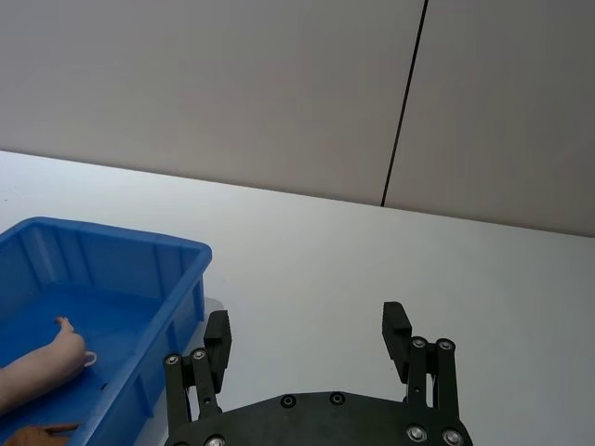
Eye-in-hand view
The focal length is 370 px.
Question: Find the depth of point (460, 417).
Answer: Close to 27.2 cm.

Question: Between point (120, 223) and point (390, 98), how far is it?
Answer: That's roughly 37.9 cm.

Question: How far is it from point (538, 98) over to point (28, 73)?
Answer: I get 69.8 cm.

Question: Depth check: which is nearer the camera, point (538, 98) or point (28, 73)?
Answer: Point (538, 98) is closer to the camera.

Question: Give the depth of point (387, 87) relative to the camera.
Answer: I'd say 46.5 cm.

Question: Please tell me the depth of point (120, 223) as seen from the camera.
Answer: The camera is 45.9 cm from point (120, 223).

